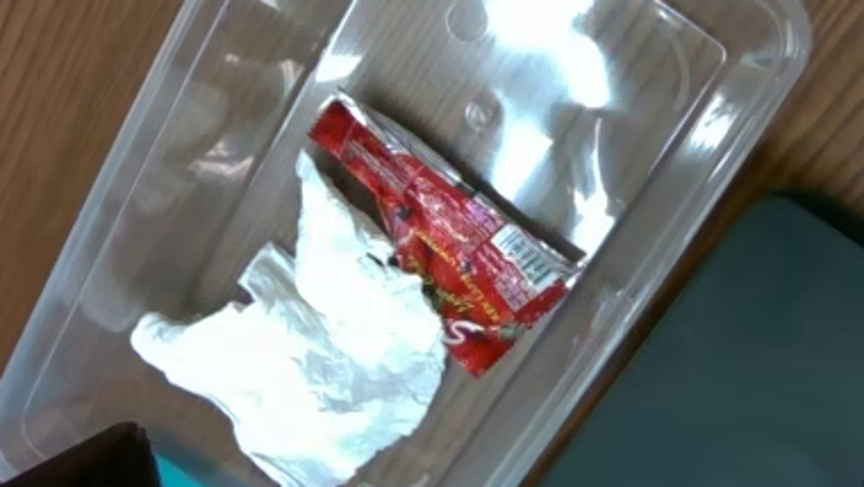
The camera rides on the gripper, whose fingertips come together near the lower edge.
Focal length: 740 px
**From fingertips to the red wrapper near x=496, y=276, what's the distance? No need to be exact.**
22 cm.

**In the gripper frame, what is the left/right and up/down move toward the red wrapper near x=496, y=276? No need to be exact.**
Left by 1 cm, down by 9 cm.

